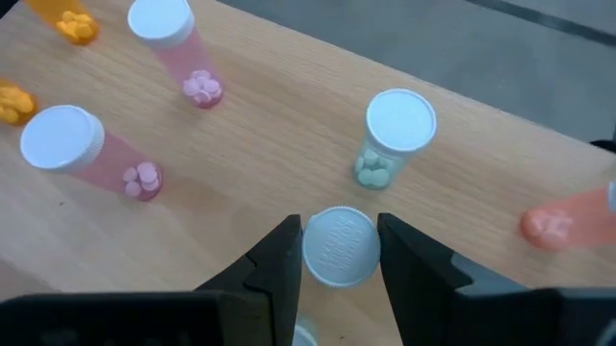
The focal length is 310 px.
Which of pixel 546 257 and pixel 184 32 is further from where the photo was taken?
pixel 546 257

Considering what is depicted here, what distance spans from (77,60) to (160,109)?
6.8 cm

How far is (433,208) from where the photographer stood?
166 millimetres

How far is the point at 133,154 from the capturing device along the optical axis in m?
0.144

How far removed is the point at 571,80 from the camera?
2.775 feet

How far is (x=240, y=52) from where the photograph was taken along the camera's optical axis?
0.196 meters

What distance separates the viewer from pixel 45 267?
15.7 cm

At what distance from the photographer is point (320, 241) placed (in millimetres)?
102

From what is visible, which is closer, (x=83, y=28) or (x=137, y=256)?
(x=137, y=256)

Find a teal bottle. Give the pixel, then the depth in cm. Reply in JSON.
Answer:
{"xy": [391, 136], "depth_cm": 11.2}

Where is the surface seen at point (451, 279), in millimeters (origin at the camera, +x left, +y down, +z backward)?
(-28, 21, -63)

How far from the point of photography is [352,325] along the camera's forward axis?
149 mm

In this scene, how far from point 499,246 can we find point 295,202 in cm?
10.8

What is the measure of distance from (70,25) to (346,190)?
19.8cm

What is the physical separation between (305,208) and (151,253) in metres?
0.083

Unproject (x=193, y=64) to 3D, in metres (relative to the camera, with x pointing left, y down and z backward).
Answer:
(0.060, -0.054, -0.155)

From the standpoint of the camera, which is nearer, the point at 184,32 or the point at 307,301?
the point at 184,32

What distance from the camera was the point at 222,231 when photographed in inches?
6.40
